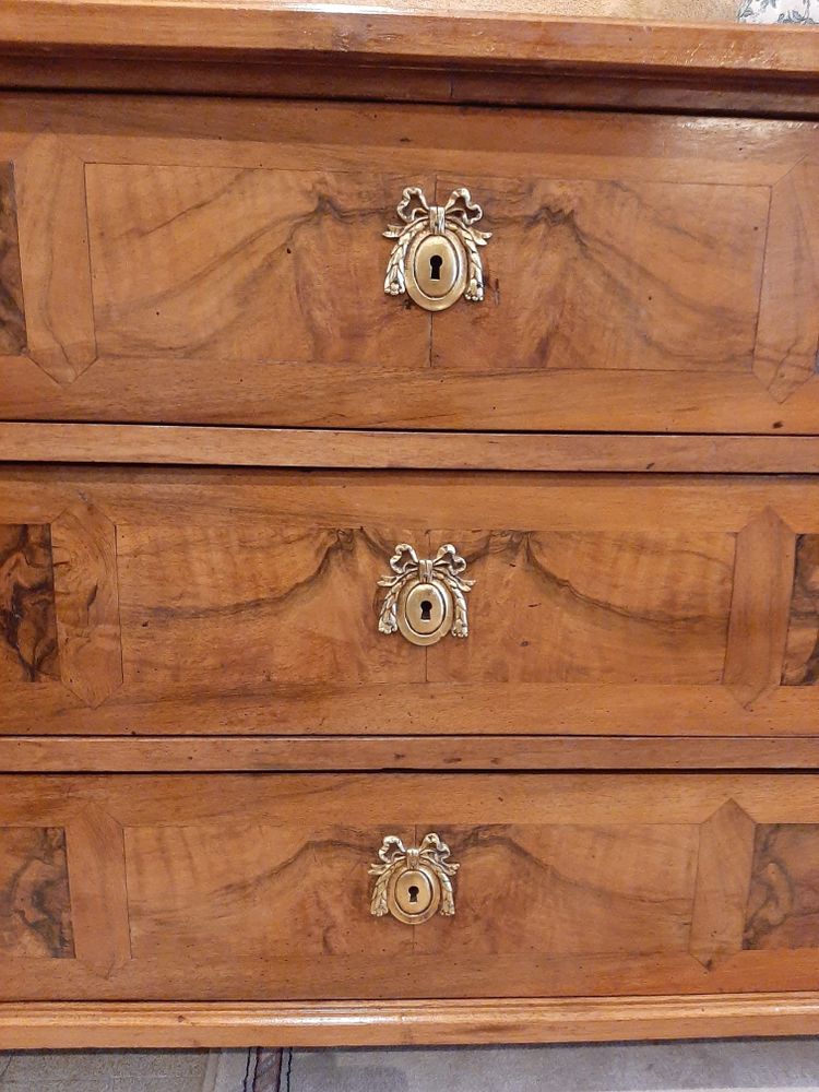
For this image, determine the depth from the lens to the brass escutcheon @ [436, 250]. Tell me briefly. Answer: The depth is 24.9 inches.
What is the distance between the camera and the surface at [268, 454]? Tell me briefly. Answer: It's 25.8 inches away.
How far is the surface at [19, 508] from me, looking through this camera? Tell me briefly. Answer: Depth: 25.9 inches.
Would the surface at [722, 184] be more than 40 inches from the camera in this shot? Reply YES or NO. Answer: NO
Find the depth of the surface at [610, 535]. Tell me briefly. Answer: 26.7 inches from the camera.
